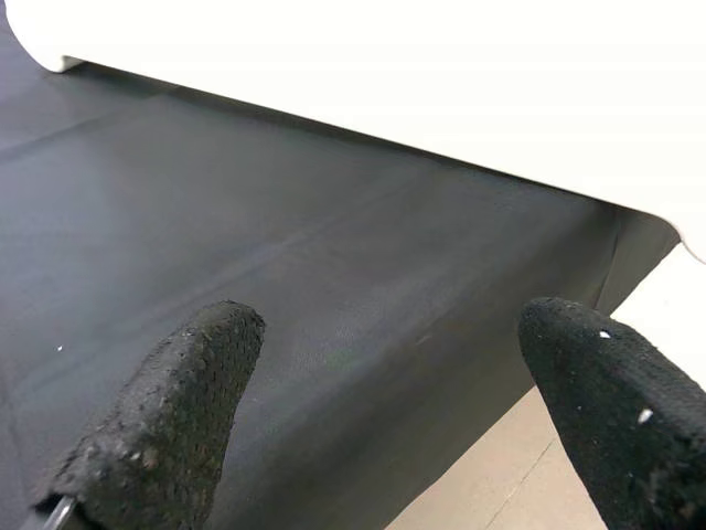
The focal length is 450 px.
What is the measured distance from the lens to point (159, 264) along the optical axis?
0.24m

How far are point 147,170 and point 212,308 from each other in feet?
0.82

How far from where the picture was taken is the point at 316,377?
18.8 cm

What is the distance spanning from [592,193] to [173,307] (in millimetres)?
217

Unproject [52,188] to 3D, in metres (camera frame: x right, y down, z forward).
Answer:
(-0.199, -0.050, 0.292)

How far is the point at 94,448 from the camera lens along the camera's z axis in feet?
0.18

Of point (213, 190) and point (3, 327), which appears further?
point (213, 190)

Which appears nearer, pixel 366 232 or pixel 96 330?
pixel 96 330

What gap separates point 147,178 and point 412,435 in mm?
231

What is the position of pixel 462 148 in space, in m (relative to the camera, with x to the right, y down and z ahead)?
(0.059, -0.065, 0.252)

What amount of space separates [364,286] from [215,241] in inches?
3.52

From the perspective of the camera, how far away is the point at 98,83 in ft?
1.32

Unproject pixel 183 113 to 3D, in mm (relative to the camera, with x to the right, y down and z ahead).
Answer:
(-137, -119, 354)

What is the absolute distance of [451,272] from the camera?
0.22 metres

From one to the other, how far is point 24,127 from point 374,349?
0.34m

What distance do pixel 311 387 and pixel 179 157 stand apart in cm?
20.5

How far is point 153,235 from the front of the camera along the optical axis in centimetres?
25.4

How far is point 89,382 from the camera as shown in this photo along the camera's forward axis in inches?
7.43

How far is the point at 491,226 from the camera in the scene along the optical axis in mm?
241

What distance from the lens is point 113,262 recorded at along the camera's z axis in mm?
240

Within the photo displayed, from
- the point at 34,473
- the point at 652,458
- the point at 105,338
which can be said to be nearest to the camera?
the point at 652,458

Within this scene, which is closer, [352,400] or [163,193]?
[352,400]

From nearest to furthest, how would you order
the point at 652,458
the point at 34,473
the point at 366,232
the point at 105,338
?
1. the point at 652,458
2. the point at 34,473
3. the point at 105,338
4. the point at 366,232
